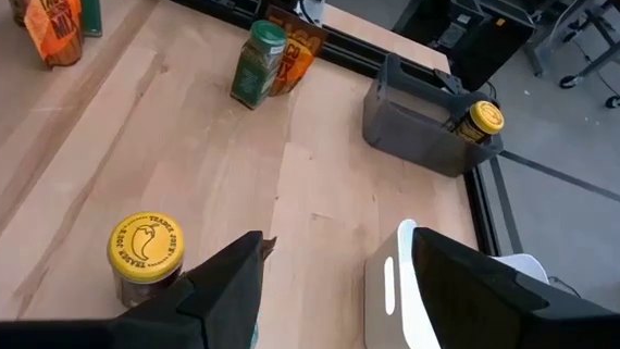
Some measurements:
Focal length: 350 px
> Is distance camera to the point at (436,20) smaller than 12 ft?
Yes.
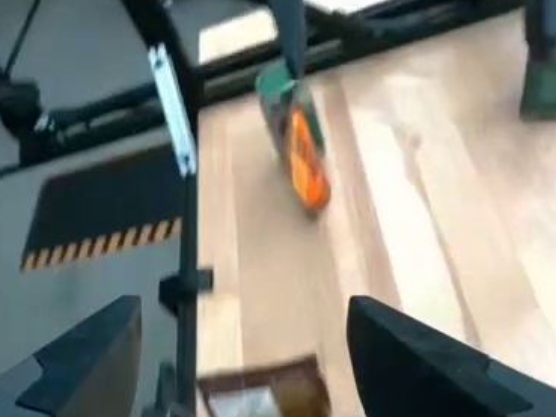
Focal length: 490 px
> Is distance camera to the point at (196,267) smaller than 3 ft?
Yes.
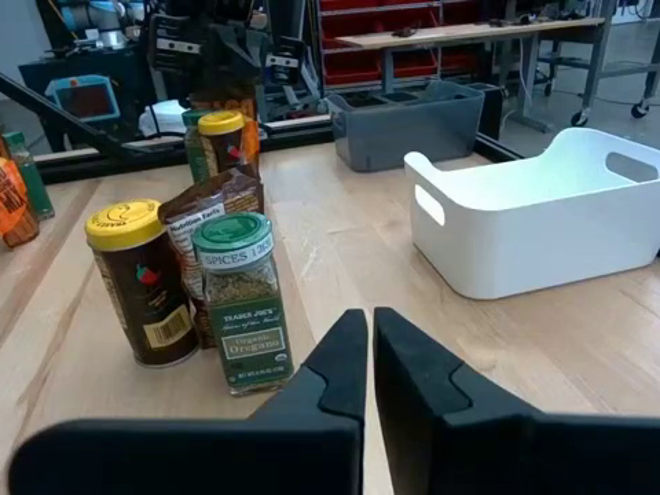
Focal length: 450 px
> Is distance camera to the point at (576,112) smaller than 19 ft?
Yes.
